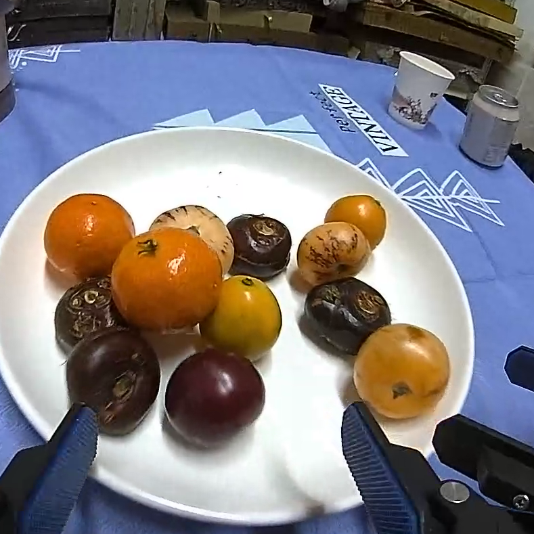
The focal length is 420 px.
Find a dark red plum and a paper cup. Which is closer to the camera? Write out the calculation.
Dark red plum: pixel (214, 407), depth ≈ 15.0 cm
Paper cup: pixel (419, 89), depth ≈ 40.9 cm
Compare the depths: 15.0 < 40.9
Closer: dark red plum
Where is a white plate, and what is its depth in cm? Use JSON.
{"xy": [151, 164], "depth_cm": 27.3}
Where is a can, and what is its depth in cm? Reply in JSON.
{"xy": [493, 123], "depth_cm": 37.3}
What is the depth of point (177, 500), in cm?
13.0
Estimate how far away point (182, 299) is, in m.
0.16
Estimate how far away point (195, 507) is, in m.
0.13
